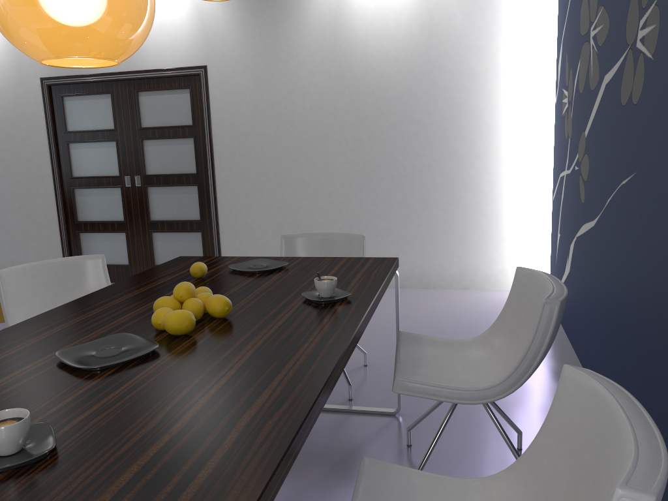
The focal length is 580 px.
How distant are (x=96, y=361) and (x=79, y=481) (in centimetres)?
55

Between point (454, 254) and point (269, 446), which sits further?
point (454, 254)

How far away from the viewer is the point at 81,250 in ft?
19.6

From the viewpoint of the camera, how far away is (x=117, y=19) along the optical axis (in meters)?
1.23

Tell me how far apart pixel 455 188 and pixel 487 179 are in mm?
280

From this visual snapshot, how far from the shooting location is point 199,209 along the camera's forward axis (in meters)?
5.56

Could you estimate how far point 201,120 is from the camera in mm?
5390

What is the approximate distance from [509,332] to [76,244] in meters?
4.96

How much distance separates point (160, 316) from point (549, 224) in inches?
155

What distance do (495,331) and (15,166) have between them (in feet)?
17.8

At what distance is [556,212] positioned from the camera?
4.30 metres

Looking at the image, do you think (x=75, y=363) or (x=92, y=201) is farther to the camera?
(x=92, y=201)

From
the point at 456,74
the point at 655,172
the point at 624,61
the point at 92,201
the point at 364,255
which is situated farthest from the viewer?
the point at 92,201

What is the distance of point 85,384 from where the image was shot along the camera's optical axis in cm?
138

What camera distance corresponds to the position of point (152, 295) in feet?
7.20

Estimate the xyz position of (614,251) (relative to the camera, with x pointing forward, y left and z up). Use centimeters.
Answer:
(262, -127, 0)

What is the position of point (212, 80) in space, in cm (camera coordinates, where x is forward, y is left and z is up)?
(528, 111, 155)

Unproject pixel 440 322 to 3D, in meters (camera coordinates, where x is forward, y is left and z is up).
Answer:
(4.24, -0.78, -0.53)

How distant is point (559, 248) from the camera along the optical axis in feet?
13.7

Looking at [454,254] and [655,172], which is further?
[454,254]

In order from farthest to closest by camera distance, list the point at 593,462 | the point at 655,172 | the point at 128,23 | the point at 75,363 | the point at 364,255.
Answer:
the point at 364,255 → the point at 655,172 → the point at 75,363 → the point at 128,23 → the point at 593,462

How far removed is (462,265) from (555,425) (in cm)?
383

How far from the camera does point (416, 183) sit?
198 inches
